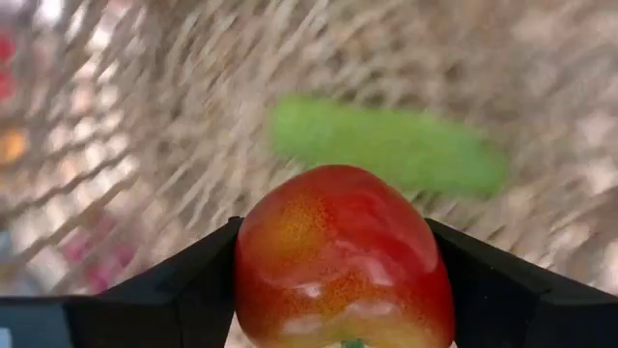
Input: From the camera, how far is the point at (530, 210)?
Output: 178 mm
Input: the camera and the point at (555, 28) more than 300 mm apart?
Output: No
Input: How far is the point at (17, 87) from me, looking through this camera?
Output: 290 mm
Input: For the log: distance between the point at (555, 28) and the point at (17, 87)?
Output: 423 mm
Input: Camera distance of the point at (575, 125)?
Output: 163 mm
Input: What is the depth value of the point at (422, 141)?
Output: 164 mm
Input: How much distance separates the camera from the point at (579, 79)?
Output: 159 mm
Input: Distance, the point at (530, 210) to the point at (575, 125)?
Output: 51 mm
